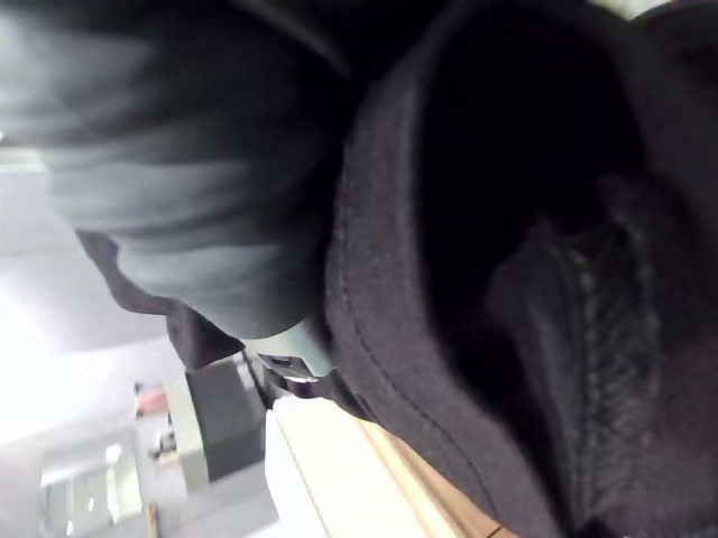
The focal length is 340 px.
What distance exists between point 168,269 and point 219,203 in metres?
0.02

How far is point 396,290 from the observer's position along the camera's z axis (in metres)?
0.06

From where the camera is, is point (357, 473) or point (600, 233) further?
point (357, 473)

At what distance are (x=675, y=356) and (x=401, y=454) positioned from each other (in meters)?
0.52

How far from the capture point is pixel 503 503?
0.206 ft

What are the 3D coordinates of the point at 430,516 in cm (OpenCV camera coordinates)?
(11.0, 31.1, 45.2)

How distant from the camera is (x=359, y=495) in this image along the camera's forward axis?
48.5cm

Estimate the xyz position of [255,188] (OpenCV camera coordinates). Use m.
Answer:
(-0.015, -0.016, 0.057)

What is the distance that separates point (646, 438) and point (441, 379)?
2.8 centimetres

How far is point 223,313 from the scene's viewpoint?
0.07m

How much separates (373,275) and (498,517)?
0.05 metres

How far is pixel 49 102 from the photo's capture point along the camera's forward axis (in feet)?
0.15

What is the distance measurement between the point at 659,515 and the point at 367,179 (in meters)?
0.07

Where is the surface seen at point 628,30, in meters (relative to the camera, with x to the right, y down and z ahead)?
(0.043, -0.039, 0.052)

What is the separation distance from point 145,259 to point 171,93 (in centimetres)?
3.1

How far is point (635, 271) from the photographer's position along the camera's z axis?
0.05 metres

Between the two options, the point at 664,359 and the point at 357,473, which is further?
the point at 357,473

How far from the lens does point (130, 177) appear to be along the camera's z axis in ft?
0.18

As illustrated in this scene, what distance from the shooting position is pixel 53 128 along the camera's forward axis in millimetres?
49

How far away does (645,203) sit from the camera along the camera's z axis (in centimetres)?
4.7
